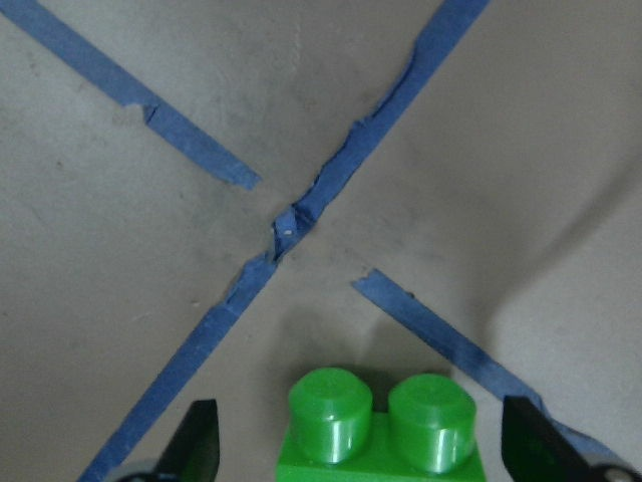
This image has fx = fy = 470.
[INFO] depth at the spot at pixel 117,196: 0.156 m.
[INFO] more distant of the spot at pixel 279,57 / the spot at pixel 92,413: The spot at pixel 92,413.
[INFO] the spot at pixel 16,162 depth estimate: 0.157 m.
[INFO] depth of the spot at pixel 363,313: 0.156 m.
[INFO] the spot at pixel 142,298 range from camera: 0.165 m.
